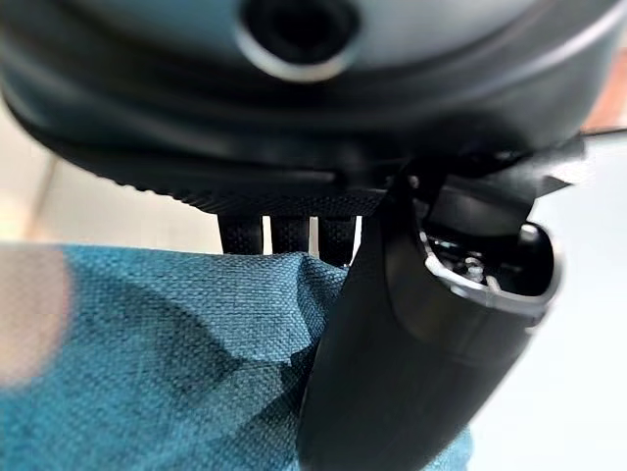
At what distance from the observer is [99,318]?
0.09 metres

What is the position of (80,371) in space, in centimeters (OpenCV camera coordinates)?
(-6.9, 3.5, 8.3)

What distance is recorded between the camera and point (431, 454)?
8.1cm

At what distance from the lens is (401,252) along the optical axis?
0.07 m

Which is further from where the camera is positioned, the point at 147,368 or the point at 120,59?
the point at 147,368

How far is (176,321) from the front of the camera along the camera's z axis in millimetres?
95

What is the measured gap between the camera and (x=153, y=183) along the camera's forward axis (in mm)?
71

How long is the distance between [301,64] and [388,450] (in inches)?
3.64

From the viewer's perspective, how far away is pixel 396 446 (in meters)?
0.08

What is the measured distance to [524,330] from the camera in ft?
0.20

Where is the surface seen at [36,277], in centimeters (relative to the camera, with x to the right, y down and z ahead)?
(-8.9, 0.9, 9.0)

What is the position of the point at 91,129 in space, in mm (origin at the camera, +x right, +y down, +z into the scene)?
(-48, -24, 60)

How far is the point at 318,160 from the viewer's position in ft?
0.20

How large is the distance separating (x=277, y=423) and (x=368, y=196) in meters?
0.07

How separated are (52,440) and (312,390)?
6.8cm

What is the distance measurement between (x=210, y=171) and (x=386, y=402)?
69 millimetres

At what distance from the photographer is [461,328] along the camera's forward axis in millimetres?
60

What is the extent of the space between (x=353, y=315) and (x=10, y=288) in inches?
4.02

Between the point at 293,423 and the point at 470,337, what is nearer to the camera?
the point at 470,337

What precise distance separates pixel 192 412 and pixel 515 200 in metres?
0.10

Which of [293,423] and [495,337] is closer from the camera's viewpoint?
[495,337]
